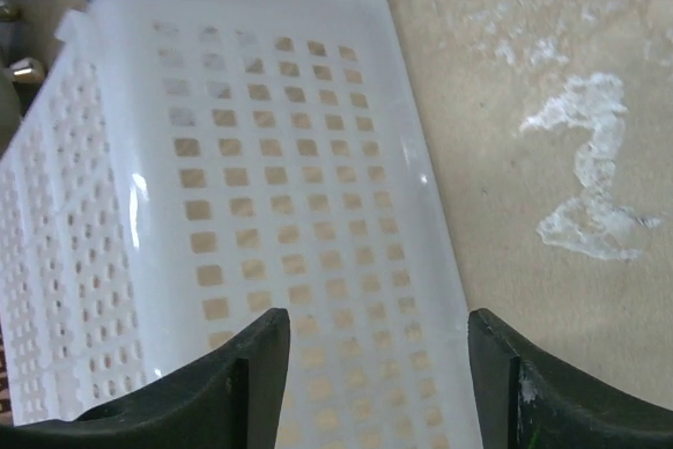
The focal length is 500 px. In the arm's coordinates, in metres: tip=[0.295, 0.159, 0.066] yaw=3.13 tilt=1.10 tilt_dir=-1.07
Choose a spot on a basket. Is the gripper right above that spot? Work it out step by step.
Basket: at (209, 191)
Where the gripper would land: (478, 308)
Error right in the picture ≈ -0.046 m
Error up in the picture ≈ 0.039 m
Picture right, in the arm's axes = (cos(yaw), sin(yaw)) = (cos(3.13), sin(3.13)) = (-1.000, 0.012)
Picture up, in the arm's axes = (-sin(yaw), cos(yaw)) = (-0.012, -1.000)
Move = error right × picture right + error up × picture up = -0.046 × (-1.000, 0.012) + 0.039 × (-0.012, -1.000) = (0.046, -0.040) m
New position = tip + move = (0.295, 0.159) + (0.046, -0.040) = (0.341, 0.119) m
Length of the move = √(0.046² + (-0.040)²) = 0.061 m
Lined up (within 0.02 m)? 0.061 ≥ 0.02, so no
